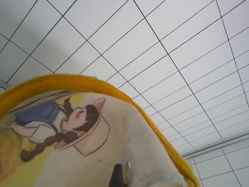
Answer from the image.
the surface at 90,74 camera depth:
475 mm
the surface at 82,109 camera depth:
136 mm
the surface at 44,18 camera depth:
350 mm
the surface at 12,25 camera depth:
355 mm
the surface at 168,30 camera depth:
392 mm
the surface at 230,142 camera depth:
821 mm
